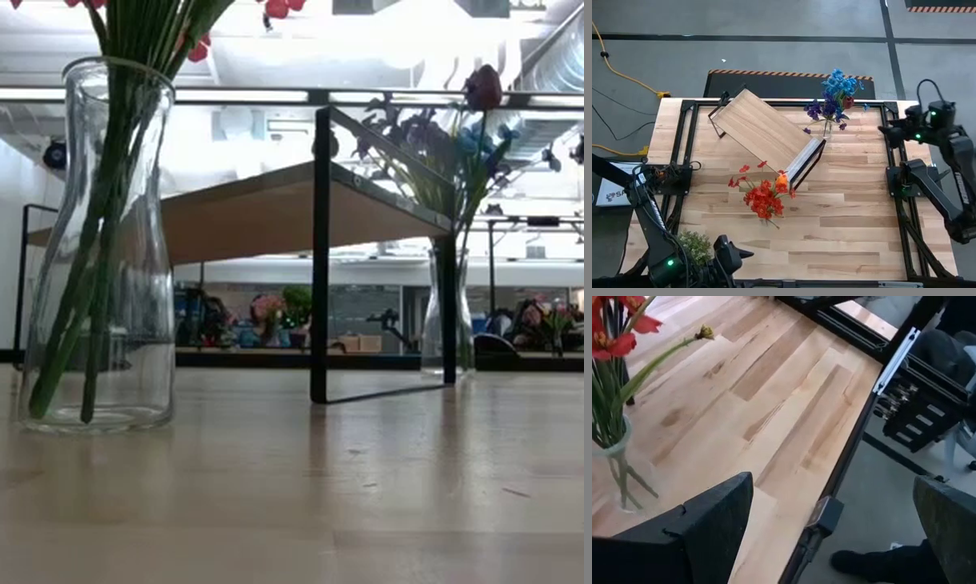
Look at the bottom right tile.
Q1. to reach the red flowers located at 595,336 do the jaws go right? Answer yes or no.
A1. No.

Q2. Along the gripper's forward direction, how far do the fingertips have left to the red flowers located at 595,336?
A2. 5.7 cm ahead.

